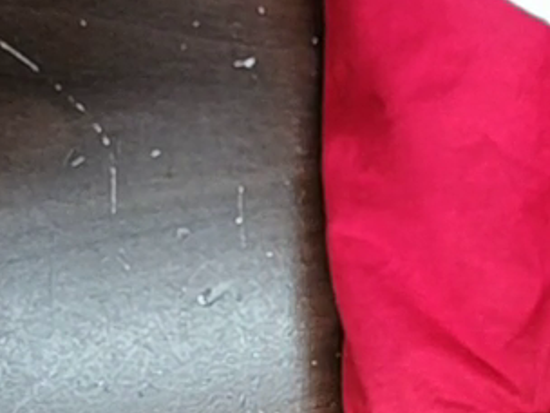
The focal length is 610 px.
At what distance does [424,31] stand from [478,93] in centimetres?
2.3

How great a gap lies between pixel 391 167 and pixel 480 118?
28mm

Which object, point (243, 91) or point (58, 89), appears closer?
point (58, 89)

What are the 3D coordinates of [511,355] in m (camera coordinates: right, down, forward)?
(0.075, 0.048, 0.180)

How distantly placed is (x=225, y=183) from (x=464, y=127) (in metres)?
0.068

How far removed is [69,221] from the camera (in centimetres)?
15.6

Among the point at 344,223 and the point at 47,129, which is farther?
the point at 344,223

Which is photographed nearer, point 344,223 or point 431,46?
point 431,46

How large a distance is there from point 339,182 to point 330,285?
41mm

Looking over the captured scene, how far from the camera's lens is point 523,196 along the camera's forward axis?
169 mm

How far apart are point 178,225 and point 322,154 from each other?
48 millimetres

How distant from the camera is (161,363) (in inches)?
7.04

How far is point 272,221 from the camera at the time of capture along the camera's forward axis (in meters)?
0.181

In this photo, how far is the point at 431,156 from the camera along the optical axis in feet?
0.525

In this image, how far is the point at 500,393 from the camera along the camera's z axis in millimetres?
183

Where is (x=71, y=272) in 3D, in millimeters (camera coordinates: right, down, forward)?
(-56, 18, 160)

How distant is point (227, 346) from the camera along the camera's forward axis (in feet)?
0.613

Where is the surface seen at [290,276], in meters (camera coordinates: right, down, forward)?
(0.005, 0.022, 0.189)

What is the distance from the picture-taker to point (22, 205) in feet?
0.491

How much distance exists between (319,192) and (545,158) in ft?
0.228

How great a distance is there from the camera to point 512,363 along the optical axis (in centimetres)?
18.1
